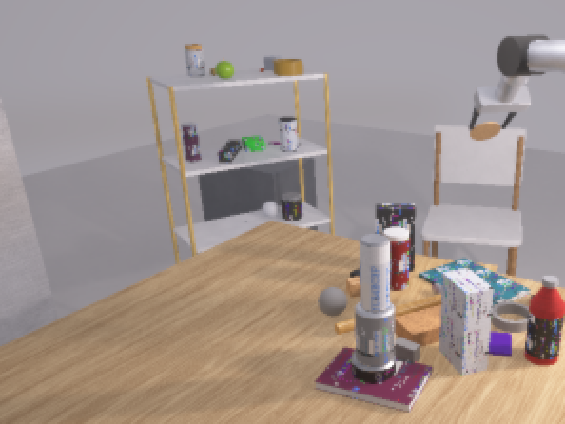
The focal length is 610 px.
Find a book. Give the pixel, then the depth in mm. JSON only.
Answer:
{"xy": [381, 392], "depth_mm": 1073}

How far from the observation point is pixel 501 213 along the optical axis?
2.727 meters

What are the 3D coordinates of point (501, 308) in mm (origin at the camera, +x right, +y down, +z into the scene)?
(498, 222, 1319)

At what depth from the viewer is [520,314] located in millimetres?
1312

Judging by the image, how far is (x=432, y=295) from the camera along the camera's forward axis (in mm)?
1436

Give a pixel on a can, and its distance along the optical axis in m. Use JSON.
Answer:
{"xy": [375, 272], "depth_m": 1.032}

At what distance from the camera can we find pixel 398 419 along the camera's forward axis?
3.360ft

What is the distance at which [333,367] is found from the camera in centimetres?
116.2

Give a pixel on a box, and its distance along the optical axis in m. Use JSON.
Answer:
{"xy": [465, 320], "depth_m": 1.077}

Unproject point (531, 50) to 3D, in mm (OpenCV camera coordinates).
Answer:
(550, -362, 1298)

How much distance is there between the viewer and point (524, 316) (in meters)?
1.303

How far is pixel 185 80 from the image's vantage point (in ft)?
7.147

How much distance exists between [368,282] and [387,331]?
4.08 inches

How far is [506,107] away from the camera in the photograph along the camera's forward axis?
149.3 cm
